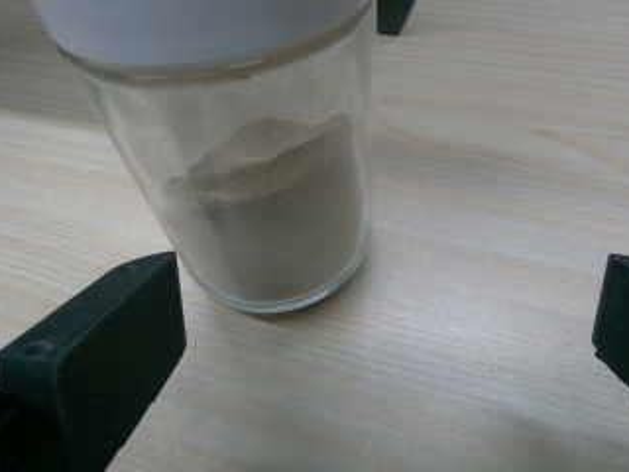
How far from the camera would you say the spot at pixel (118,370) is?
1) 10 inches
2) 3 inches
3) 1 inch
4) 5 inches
2

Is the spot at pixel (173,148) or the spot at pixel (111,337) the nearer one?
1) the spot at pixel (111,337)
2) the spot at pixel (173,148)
1

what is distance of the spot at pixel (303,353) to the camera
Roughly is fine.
6 inches

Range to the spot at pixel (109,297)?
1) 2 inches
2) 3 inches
2

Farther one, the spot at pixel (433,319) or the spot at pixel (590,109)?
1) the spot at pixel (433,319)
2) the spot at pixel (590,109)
2

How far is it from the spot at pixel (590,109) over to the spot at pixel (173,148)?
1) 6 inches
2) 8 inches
2

